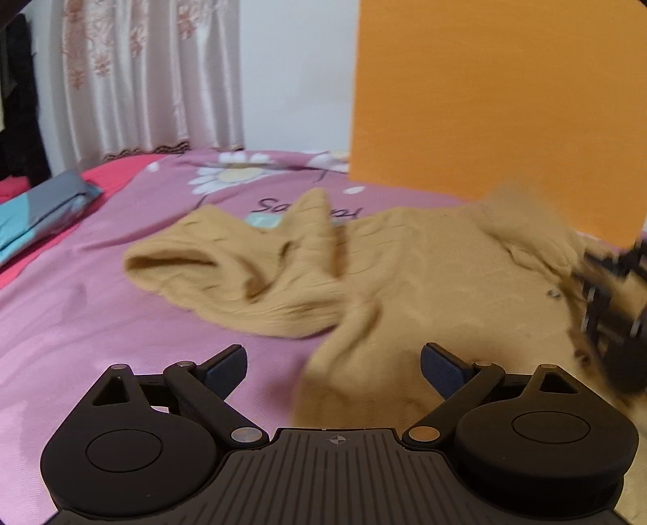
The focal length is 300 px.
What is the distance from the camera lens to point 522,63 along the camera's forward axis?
30.3 cm

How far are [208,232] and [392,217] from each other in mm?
217

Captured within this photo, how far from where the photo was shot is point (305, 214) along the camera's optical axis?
0.28m

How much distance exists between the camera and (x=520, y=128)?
0.36 m

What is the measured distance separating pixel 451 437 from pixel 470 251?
299 mm

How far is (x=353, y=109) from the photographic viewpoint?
0.43 metres

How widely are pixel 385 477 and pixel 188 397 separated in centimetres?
5.8

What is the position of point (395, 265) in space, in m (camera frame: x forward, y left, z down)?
(0.302, -0.059, -0.010)

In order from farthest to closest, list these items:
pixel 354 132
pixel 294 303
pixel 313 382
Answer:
1. pixel 354 132
2. pixel 294 303
3. pixel 313 382

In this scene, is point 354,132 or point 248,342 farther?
point 354,132

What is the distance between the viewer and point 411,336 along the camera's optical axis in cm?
23.0

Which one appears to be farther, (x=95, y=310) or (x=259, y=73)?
(x=259, y=73)

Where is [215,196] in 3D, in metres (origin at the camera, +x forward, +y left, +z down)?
(0.403, 0.176, -0.114)

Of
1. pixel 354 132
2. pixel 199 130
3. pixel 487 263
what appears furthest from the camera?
pixel 199 130

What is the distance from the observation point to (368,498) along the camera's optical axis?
43mm

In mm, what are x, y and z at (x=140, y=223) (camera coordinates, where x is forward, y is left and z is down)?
(351, 272, -72)

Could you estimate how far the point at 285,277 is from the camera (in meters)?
0.24

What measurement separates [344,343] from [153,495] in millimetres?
176

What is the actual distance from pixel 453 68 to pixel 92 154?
1.15 meters

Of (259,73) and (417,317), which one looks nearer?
(417,317)

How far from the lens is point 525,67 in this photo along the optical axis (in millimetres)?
305

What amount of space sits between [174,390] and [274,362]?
5.56 inches

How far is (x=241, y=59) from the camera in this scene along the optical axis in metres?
0.45
